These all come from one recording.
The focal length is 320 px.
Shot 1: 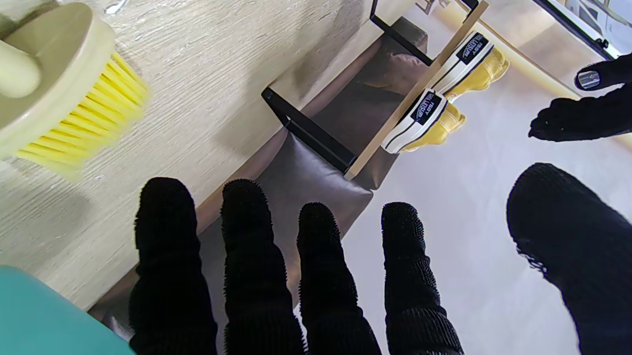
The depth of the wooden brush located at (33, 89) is 14.2 centimeters.
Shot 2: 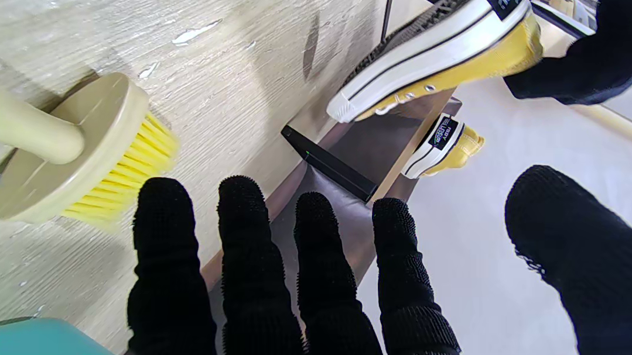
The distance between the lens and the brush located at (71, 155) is 14.9 centimeters.
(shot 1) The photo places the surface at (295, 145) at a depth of 62.7 centimeters.
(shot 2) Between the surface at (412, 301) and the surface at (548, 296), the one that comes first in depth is the surface at (412, 301).
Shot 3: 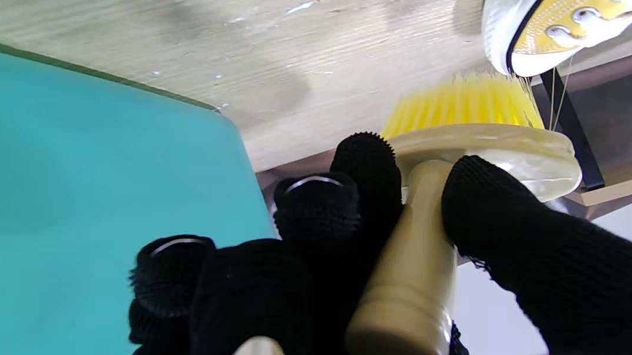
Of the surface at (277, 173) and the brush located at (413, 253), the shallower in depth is the brush located at (413, 253).
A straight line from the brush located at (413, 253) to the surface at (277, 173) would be 41.2 centimeters long.
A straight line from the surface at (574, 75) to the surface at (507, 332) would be 37.0 centimeters long.
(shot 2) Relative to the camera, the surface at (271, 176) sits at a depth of 54.0 centimeters.
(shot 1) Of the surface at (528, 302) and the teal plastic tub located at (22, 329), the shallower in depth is the teal plastic tub located at (22, 329).
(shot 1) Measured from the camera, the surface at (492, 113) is 79.8 centimeters away.
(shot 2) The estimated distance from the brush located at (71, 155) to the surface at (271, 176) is 39.3 centimeters.
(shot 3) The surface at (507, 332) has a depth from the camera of 43.3 centimeters.
